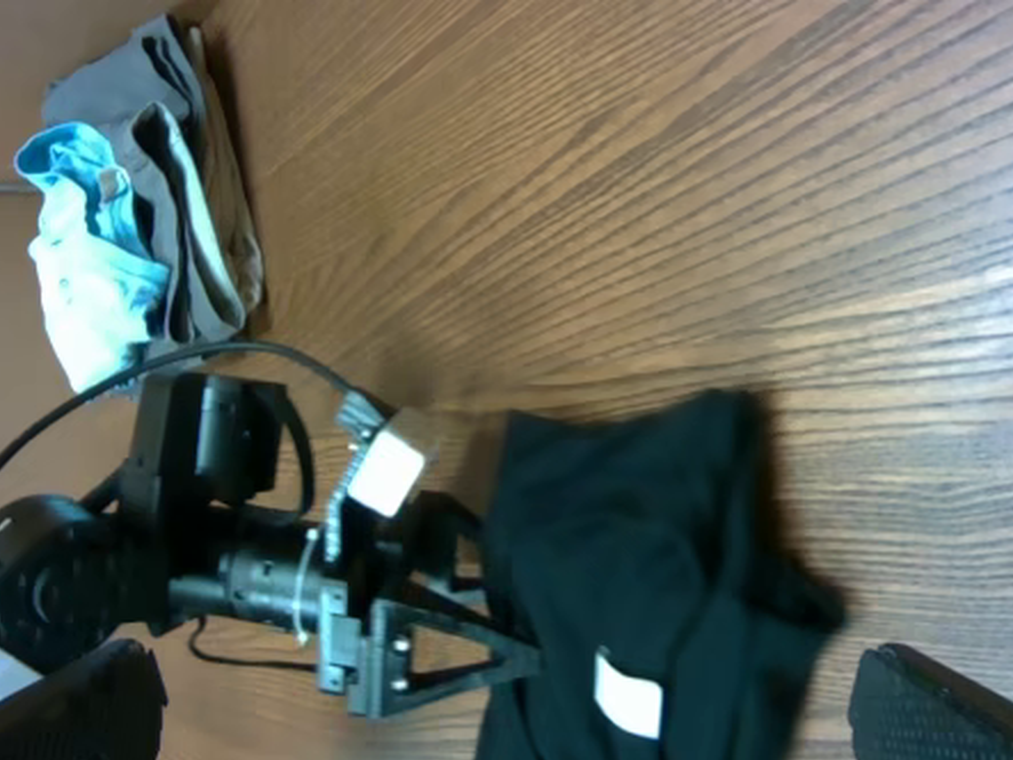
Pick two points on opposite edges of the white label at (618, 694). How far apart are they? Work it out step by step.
Real size ≈ 3.4 cm
Edges: (595, 680), (658, 717)
Size in the image = √((658 - 595)² + (717 - 680)²) = 73 px
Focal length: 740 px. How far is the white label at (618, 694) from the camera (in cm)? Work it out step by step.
Distance from the camera = focal length × real size / size in the image = 740 × 3.4 / 73 = 34.5 cm
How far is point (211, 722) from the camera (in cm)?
77.9
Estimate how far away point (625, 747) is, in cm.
35.6
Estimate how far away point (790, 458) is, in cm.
31.3
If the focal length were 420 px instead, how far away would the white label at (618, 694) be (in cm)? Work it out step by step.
Distance from the camera = focal length × real size / size in the image = 420 × 3.4 / 73 = 19.6 cm
